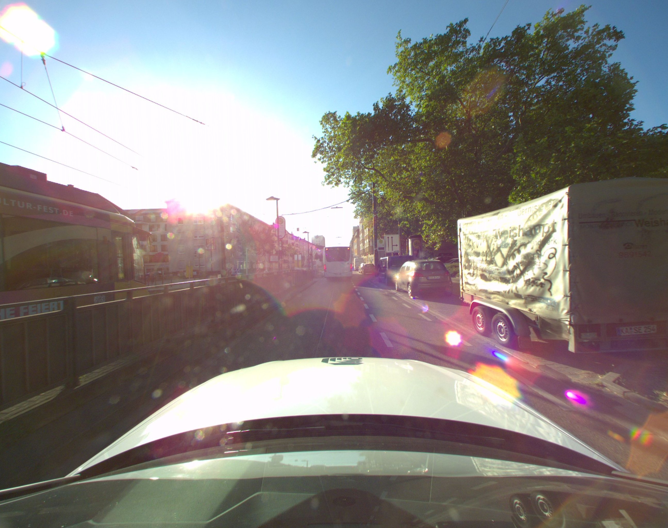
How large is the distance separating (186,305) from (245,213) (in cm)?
6055

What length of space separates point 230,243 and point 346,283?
40.9m

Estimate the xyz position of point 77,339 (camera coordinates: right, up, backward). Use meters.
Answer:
(-2.79, -0.81, -2.68)

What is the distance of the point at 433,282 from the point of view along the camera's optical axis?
10177 millimetres

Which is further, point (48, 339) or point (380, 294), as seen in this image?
point (380, 294)

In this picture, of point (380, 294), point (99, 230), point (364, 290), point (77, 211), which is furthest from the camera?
point (364, 290)

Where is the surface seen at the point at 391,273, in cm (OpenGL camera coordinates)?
(338, -68, -1612)

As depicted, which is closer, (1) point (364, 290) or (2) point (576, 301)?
(2) point (576, 301)

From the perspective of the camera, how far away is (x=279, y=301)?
9.67 metres

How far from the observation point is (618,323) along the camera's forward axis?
131 inches

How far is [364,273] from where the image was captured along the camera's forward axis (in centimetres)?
3264

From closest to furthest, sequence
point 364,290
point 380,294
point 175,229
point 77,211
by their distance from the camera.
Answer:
point 77,211
point 380,294
point 364,290
point 175,229

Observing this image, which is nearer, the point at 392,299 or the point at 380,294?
the point at 392,299

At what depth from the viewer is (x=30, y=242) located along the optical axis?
4445 mm

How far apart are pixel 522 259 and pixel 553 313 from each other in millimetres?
914

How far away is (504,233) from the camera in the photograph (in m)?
4.42

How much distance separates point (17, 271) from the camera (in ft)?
14.8

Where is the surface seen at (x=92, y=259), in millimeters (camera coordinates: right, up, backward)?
(-5448, 75, -5527)

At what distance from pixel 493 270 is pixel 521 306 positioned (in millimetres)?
896

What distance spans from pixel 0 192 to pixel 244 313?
480cm

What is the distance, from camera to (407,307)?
8620 mm

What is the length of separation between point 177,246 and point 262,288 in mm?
47836

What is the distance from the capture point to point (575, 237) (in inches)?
129
